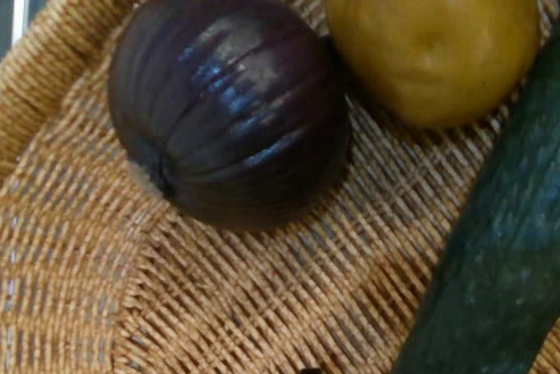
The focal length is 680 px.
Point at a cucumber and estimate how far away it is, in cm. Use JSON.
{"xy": [517, 250], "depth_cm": 19.1}
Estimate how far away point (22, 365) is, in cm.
27.7
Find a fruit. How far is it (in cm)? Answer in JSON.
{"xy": [436, 51], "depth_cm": 19.6}
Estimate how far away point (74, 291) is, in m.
0.285
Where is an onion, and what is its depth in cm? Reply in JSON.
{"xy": [233, 107], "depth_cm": 19.7}
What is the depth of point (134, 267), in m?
0.290
